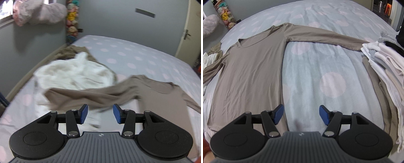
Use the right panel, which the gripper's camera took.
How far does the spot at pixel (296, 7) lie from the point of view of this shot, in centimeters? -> 62 cm
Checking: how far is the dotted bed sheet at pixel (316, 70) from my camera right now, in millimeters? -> 267 mm
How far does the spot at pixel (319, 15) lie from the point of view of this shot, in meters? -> 0.45 m
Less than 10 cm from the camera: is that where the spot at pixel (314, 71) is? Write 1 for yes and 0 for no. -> 0
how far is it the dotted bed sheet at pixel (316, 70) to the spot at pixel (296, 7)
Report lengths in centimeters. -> 74 cm
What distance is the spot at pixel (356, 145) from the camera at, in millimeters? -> 42 mm
